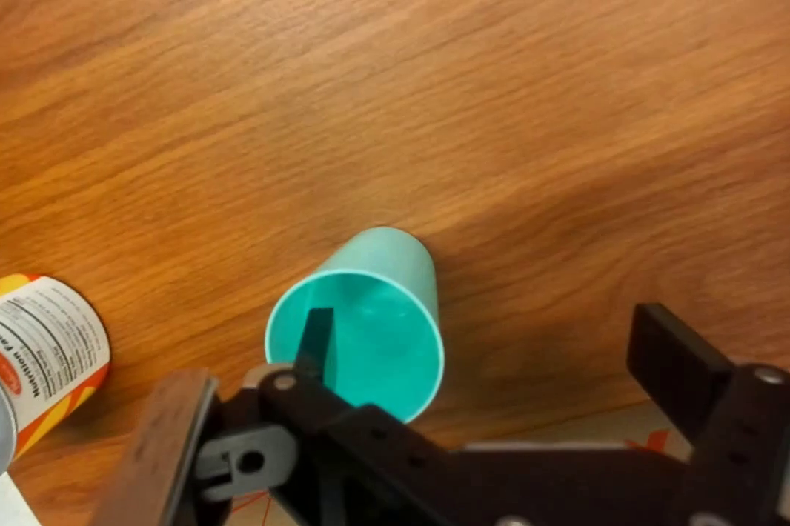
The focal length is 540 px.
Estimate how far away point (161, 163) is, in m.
0.21
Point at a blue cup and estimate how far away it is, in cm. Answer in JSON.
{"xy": [346, 286], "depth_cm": 21.0}
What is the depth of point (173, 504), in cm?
8.2
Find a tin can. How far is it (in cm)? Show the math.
Position in the image: (10, 345)
Edges: (11, 275), (11, 461)
Apparent span = 461 - 275 = 186 px
Physical span ≈ 7.3 cm
Distance from the camera = focal length · physical span / apparent span = 540 · 7.3 / 186 = 21.2 cm
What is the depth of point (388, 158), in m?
0.19
